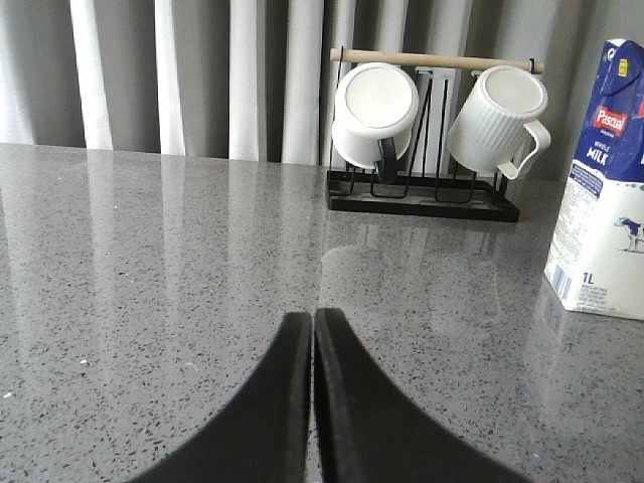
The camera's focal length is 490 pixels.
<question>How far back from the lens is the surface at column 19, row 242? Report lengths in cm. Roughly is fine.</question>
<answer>44 cm</answer>
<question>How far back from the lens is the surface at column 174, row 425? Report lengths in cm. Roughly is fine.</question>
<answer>25 cm</answer>
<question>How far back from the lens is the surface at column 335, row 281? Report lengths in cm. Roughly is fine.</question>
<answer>41 cm</answer>
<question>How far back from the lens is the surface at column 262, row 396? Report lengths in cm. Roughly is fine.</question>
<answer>8 cm</answer>
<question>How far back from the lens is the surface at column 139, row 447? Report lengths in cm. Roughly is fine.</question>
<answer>24 cm</answer>
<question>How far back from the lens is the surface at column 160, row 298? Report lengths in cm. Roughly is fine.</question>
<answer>36 cm</answer>
